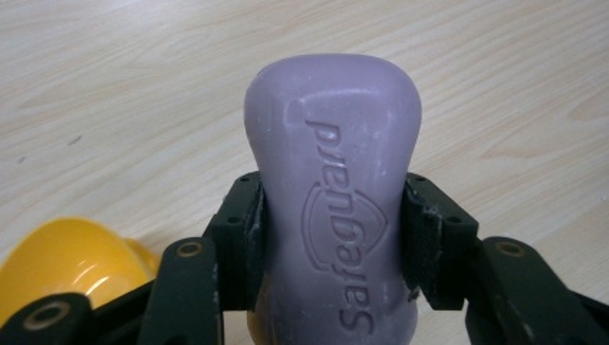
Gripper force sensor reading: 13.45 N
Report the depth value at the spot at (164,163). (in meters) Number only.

0.208

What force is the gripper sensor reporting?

13.45 N

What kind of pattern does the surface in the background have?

Light wood grain

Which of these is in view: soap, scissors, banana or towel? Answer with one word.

Soap

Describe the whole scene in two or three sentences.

A black two-fingered gripper is holding a purple bar of soap with raised lettering on it. Behind it is a pale wood-look surface. A shiny yellow object is partly visible at the lower left.

